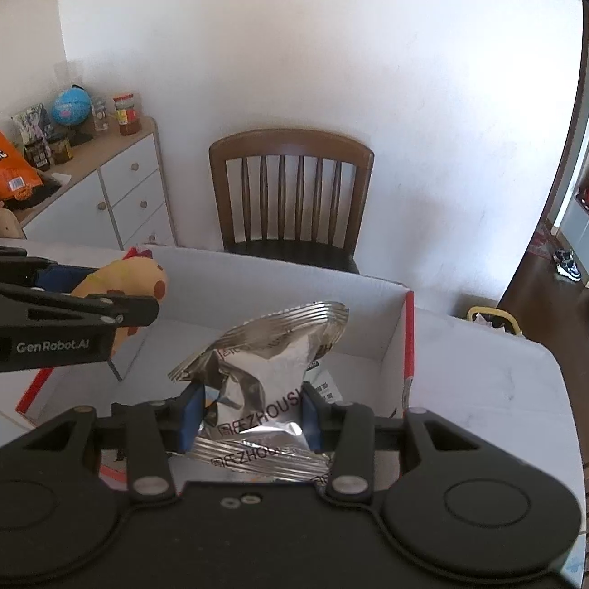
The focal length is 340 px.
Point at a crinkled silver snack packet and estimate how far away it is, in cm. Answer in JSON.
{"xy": [258, 364], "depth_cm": 13.1}
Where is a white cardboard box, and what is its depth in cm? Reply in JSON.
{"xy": [217, 291], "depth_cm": 34.4}
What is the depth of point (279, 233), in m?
1.049
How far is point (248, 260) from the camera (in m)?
0.305
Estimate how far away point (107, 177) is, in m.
0.810
